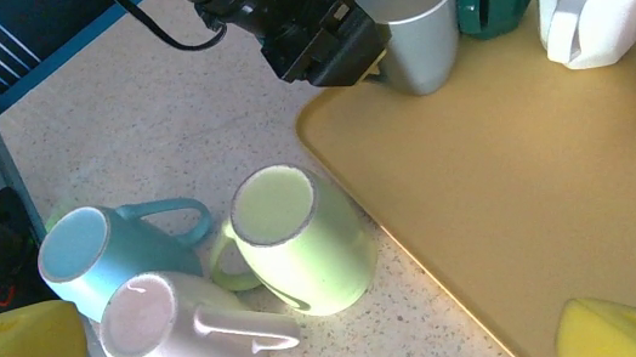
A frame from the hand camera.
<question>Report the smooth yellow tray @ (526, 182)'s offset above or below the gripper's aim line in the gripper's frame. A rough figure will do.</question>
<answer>Down 10cm.</answer>
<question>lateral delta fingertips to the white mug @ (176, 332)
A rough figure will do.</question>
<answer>Left 8cm.</answer>
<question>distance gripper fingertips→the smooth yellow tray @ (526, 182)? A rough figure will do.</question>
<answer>30cm.</answer>
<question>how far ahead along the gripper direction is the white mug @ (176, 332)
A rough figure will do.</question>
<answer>12cm.</answer>
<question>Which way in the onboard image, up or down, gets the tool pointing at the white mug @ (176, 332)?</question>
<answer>Down.</answer>
